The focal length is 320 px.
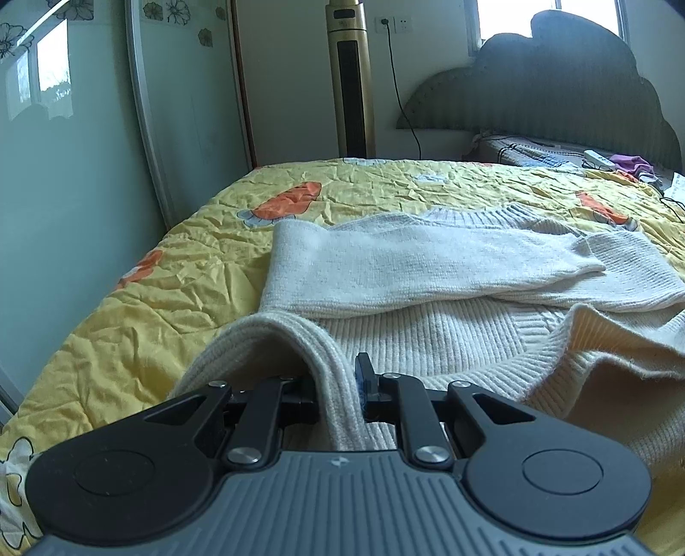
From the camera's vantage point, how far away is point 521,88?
1.195 m

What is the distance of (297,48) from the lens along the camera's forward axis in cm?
123.4

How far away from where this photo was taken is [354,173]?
0.670m

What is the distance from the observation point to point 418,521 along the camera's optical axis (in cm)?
4.2

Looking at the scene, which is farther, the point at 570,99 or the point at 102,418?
the point at 570,99

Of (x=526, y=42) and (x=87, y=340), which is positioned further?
(x=526, y=42)

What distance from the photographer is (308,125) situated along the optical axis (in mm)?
1454

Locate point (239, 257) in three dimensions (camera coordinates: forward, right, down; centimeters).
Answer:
(37.8, -12.1, -3.2)

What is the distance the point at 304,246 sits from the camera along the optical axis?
12.94 inches

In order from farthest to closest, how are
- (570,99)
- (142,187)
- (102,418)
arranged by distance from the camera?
(570,99), (142,187), (102,418)

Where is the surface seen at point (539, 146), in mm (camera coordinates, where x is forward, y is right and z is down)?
(1145, 908, -624)

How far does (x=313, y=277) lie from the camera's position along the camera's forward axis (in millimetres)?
286

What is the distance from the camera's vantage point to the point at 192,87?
93.3 cm

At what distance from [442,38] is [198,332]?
161.9 centimetres

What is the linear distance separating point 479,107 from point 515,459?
5.467 ft

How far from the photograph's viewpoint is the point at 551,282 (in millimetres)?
259

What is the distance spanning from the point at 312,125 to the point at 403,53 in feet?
1.925

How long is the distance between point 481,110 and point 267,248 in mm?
1452

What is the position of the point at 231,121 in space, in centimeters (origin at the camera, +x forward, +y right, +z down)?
(130.9, -50.6, -76.4)

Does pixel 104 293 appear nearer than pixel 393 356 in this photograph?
No

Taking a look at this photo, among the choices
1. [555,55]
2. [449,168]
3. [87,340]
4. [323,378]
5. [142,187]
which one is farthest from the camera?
[555,55]

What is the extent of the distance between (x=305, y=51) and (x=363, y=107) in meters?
0.634

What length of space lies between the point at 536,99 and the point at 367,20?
92.8cm
